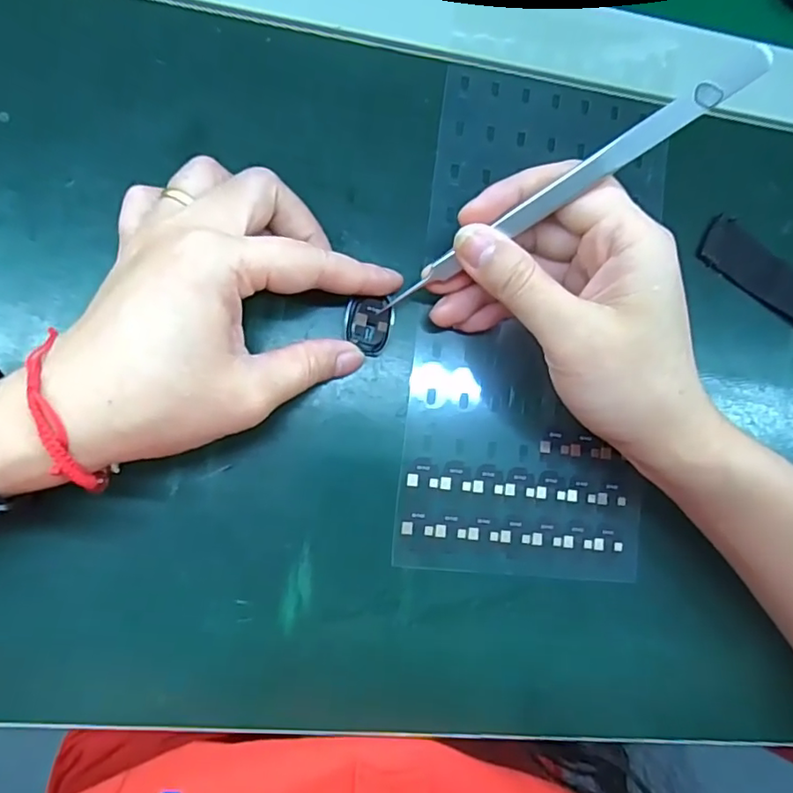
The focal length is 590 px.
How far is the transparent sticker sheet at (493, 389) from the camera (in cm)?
26.8
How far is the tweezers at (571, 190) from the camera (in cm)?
21.9
